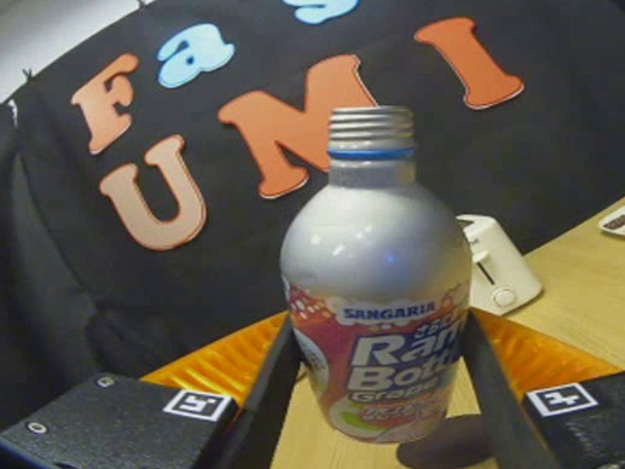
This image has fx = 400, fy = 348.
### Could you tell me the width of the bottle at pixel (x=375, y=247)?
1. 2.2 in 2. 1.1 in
1

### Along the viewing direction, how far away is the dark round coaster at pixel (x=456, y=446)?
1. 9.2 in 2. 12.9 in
1

